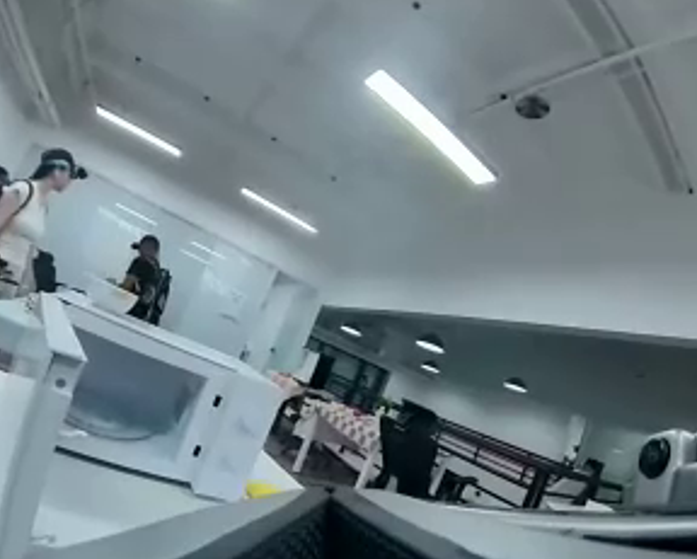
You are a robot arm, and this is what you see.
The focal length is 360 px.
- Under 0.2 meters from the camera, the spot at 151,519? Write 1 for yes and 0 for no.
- 0
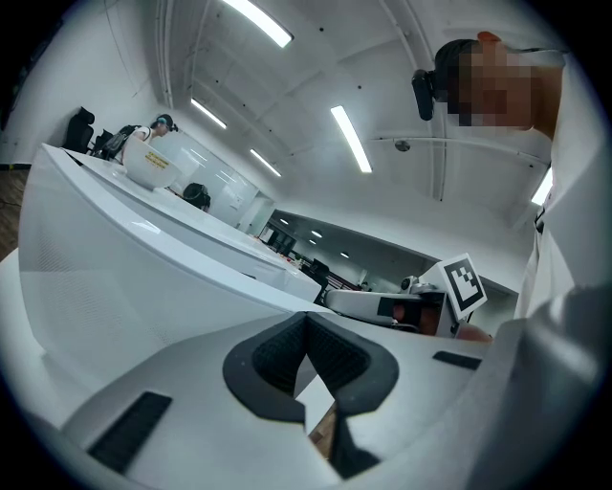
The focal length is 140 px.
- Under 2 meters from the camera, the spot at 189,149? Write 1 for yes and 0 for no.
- 0
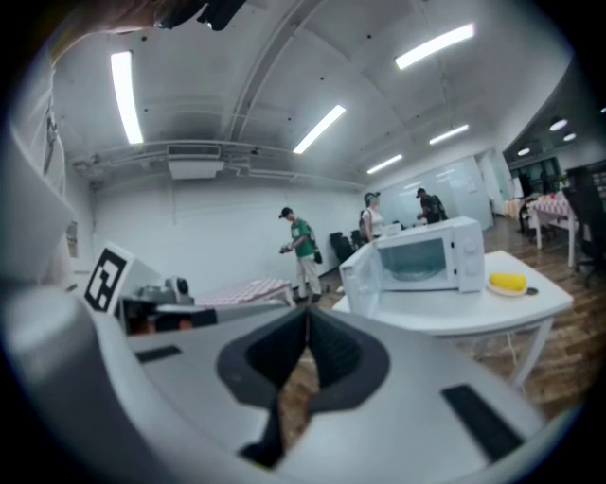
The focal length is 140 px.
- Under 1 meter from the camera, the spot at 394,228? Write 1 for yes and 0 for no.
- 1
